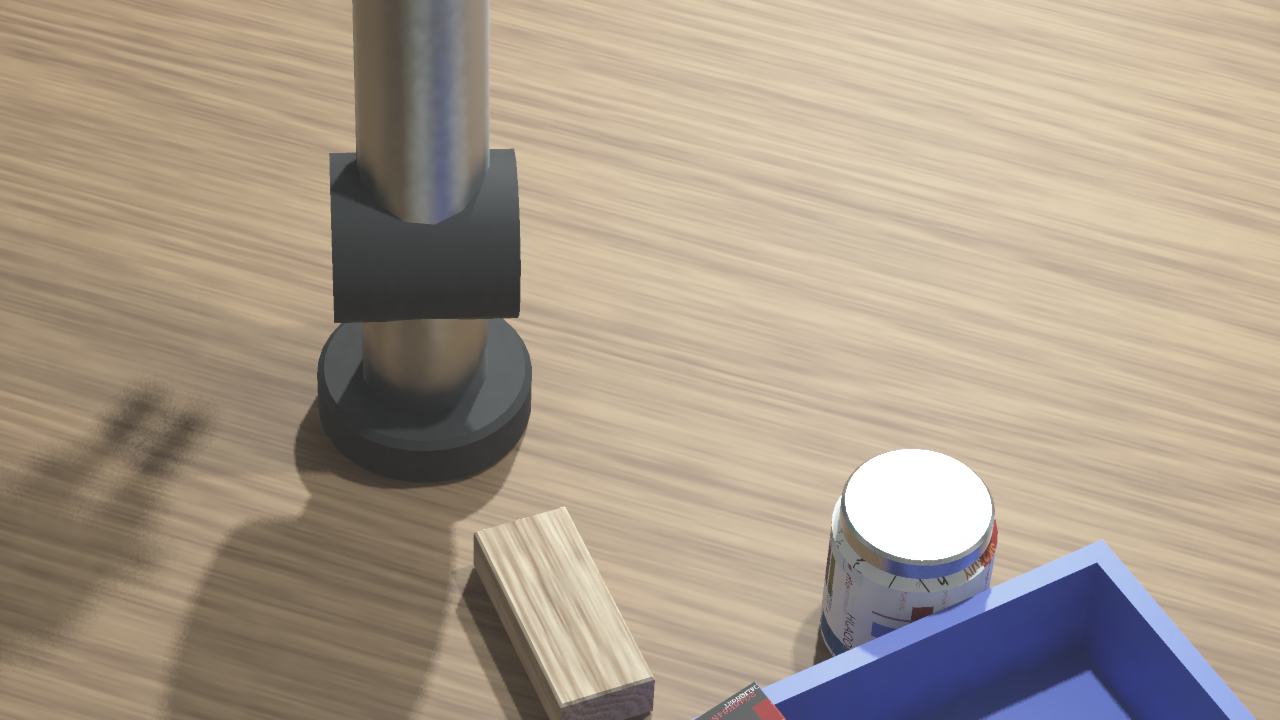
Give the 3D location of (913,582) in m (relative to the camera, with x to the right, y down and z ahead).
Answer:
(0.144, 0.117, 1.887)

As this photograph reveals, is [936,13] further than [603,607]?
Yes

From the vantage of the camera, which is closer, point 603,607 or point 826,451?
point 603,607

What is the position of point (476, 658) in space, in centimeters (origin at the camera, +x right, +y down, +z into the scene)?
(-9.0, 16.4, 195.7)

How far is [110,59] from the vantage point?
7.472 feet

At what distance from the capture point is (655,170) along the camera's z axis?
2228 millimetres

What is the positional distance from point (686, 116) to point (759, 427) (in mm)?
267

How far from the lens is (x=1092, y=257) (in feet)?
7.186

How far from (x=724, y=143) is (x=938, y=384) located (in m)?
0.237

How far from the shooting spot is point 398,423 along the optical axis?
6.648ft

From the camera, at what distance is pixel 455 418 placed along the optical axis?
2.031 m

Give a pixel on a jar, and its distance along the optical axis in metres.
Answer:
[904,545], 1.883 metres

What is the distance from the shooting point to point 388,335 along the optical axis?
199.5 cm

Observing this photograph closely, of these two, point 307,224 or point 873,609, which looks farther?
point 307,224

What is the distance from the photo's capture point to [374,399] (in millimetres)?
2038

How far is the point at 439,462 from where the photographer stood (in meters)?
2.027

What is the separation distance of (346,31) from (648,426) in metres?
0.389

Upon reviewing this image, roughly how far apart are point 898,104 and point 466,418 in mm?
411
